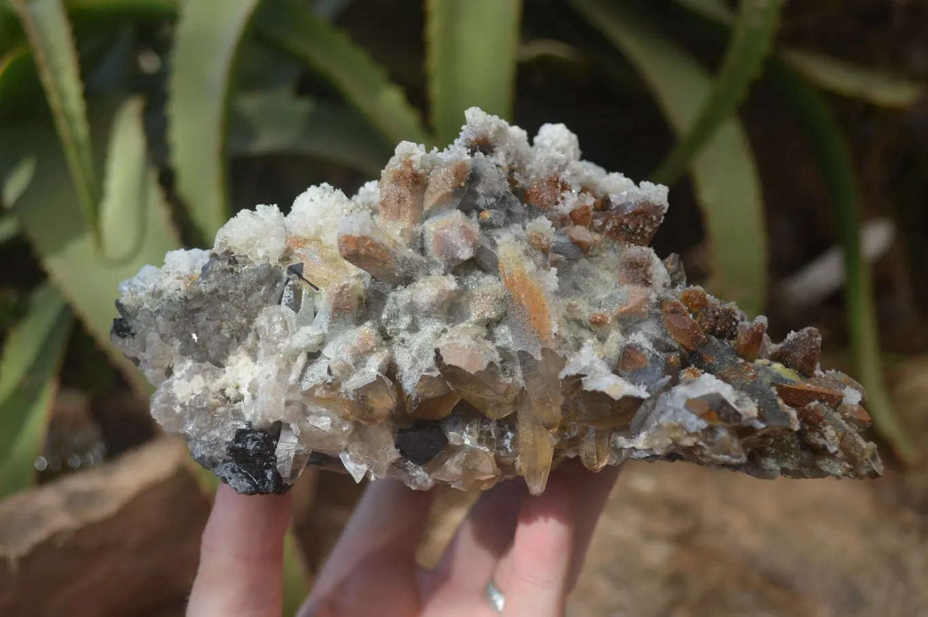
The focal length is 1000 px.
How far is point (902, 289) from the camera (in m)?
0.529
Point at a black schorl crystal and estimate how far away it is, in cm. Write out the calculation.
Location: (251, 462)
Endpoints: (251, 425), (251, 494)
Size in pixels = 494 - 425 = 69 px
Real size ≈ 1.5 cm
Depth = focal length × real size / size in pixels = 1000 × 1.5 / 69 = 21.7 cm
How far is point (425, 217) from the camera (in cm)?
21.7
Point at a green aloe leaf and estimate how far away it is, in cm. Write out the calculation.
Location: (850, 242)
Endpoints: (788, 66), (903, 459)
Size in pixels = √((903 - 788)² + (459 - 66)²) = 409 px
Real size ≈ 16.4 cm
Depth = focal length × real size / size in pixels = 1000 × 16.4 / 409 = 40.1 cm
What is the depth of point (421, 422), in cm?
21.5
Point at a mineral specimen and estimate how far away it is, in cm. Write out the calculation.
Location: (474, 337)
Endpoints: (118, 309), (858, 387)
Size in pixels = √((858 - 118)² + (387 - 309)²) = 744 px
Real size ≈ 15.9 cm
Depth = focal length × real size / size in pixels = 1000 × 15.9 / 744 = 21.4 cm
